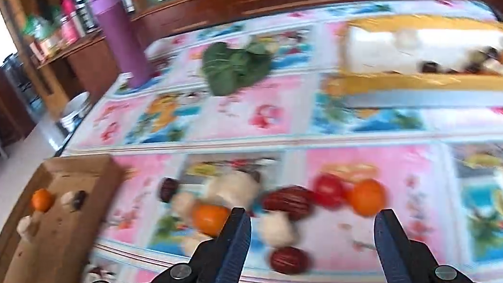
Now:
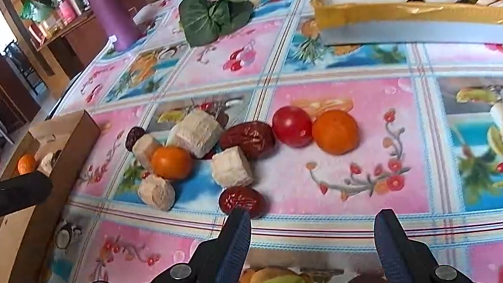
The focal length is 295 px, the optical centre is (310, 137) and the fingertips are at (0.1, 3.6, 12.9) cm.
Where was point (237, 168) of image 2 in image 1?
[284, 231]
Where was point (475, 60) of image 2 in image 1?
[482, 124]
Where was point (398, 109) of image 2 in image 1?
[417, 175]
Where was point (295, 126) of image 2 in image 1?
[330, 191]
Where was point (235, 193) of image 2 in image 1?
[282, 253]
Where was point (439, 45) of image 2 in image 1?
[450, 109]
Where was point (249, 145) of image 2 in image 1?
[292, 210]
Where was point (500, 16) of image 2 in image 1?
out of view
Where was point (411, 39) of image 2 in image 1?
[426, 103]
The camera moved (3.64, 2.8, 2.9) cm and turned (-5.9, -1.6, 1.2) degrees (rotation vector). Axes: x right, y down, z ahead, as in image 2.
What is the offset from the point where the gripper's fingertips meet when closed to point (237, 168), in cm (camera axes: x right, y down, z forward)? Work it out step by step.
In image 1: (284, 231)
Lens distortion: small
Corrected for the turn = (284, 231) rotated by (5.9, 1.6, -1.2) degrees = (294, 199)
Disparity in x = 294 - 237 = 57 px
Pixels from centre = 294 - 310 = -16 px
Depth = (focal length * move right - pixels from centre * move ahead) / disparity = (295 * 3.64 - (-16) * 2.9) / 57 = (1073.8 - (-46.4)) / 57 = 1120.2 / 57 = 19.7 cm
Right of the camera ~ -5.0 cm
Down from the camera ~ 2.1 cm
From the fingertips = (right, down, depth) - fingertips = (-5.0, 2.1, 19.7) - (0.1, 3.6, 12.9) = (-5.1, -1.5, 6.8) cm
Between the fingers? no
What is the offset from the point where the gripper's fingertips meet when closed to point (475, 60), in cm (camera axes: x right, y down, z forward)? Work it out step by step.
In image 1: (482, 124)
Lens distortion: too large to triangulate
Estimated depth ~ 24.5 cm
Right of the camera ~ 15.9 cm
Down from the camera ~ -7.5 cm
From the fingertips = (right, down, depth) - fingertips = (15.9, -7.5, 24.5) - (0.1, 3.6, 12.9) = (15.8, -11.1, 11.6) cm
Between the fingers? no
